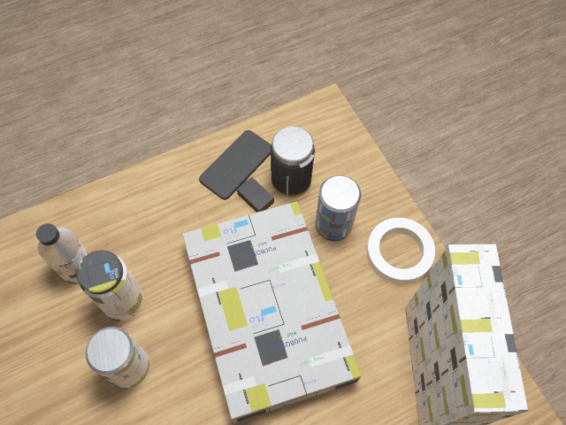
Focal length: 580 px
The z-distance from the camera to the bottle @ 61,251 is 0.87 metres.
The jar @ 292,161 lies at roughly 0.93 metres from the camera.
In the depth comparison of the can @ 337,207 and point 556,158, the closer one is the can @ 337,207.
